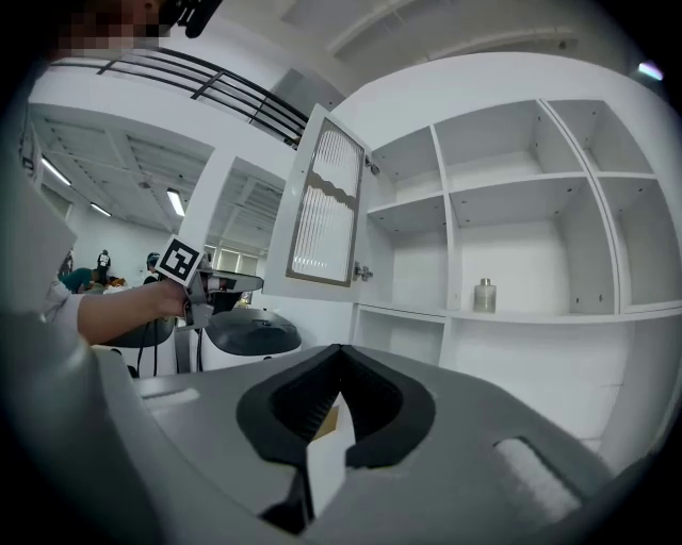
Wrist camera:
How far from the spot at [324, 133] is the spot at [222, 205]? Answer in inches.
They're about 108.4 in apart.
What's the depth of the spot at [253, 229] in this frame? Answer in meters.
Somewhere near 3.255 m.
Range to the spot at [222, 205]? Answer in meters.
About 2.254 m.
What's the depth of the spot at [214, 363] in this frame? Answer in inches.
About 22.1 in from the camera.
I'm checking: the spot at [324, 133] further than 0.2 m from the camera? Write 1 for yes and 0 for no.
1
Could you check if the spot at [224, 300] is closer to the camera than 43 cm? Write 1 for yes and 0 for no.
1
